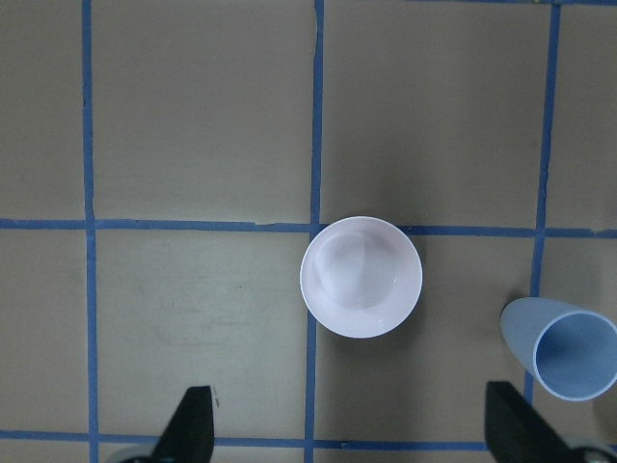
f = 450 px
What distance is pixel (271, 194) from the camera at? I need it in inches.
18.8 in
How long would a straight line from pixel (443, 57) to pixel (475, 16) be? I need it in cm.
5.0 cm
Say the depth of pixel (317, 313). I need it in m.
0.451 m
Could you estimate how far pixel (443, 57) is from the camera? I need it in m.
0.460 m
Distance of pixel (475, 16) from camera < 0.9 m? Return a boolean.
true
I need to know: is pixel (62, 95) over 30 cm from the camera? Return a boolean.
true
